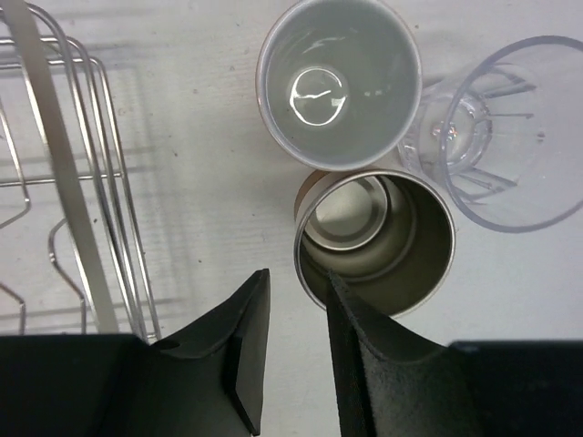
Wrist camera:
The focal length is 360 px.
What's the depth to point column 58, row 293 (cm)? 25.1 cm
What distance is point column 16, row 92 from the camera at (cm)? 21.2 cm
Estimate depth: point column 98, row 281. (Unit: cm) 14.1 cm
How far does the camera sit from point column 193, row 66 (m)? 0.217 m
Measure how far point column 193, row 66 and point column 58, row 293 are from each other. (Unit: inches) 7.2 in
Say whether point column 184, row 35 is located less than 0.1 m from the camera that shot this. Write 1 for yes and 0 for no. 0
